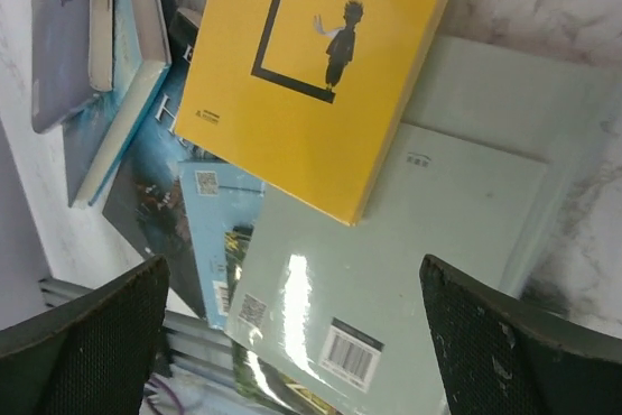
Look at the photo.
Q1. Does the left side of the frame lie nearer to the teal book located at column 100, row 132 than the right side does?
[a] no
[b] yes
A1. [b]

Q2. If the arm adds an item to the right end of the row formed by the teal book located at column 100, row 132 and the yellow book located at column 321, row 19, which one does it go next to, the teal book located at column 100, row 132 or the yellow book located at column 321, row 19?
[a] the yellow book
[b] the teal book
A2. [a]

